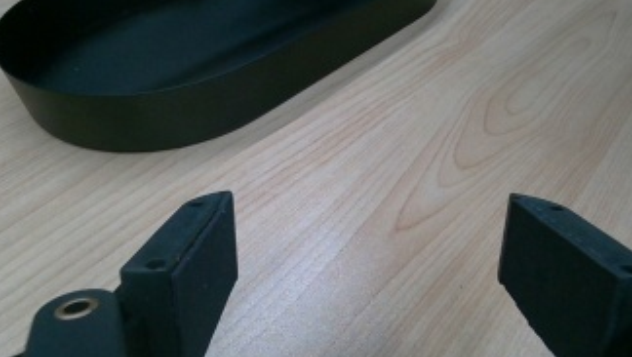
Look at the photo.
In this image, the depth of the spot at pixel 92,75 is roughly 9.4 inches.
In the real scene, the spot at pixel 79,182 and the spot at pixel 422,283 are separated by 5.8 inches, point to point.
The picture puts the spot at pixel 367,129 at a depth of 8.0 inches.
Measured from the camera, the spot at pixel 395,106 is 8.5 inches away.
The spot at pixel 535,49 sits 9.9 inches from the camera.
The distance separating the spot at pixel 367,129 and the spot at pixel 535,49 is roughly 5.0 inches.
